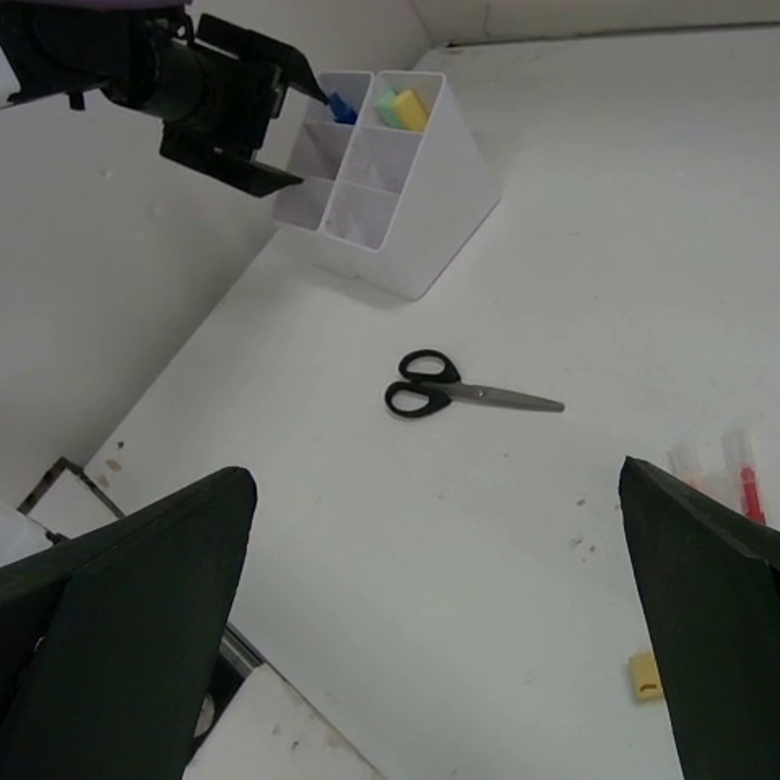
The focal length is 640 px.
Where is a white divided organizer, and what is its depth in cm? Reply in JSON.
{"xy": [387, 203], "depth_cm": 57.5}
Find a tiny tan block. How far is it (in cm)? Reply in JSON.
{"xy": [641, 665], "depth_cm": 34.8}
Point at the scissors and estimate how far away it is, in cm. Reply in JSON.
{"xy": [439, 389], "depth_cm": 52.7}
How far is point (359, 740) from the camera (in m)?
0.403
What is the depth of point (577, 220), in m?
0.569
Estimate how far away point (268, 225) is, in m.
0.821
